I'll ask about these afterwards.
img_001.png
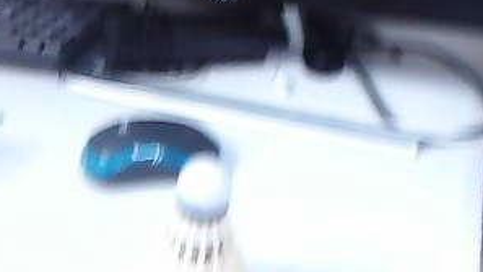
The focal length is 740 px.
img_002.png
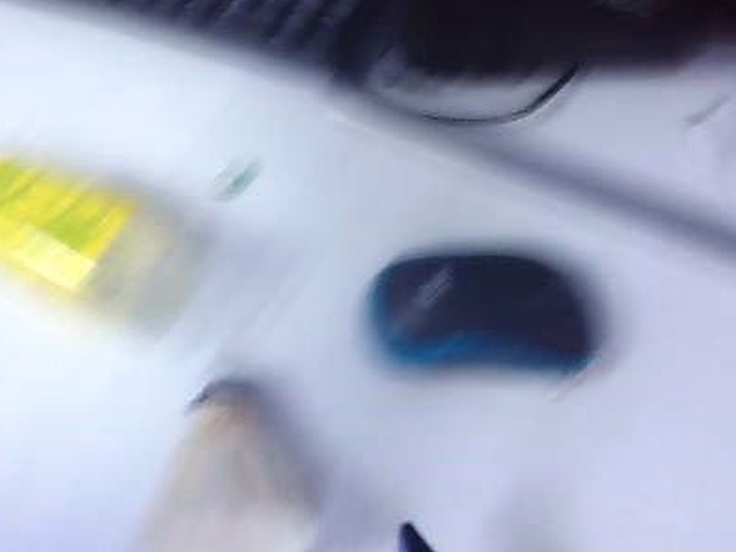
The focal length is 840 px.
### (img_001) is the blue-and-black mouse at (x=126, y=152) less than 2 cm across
Nope.

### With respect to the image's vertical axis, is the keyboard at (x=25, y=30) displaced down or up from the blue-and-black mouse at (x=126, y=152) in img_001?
up

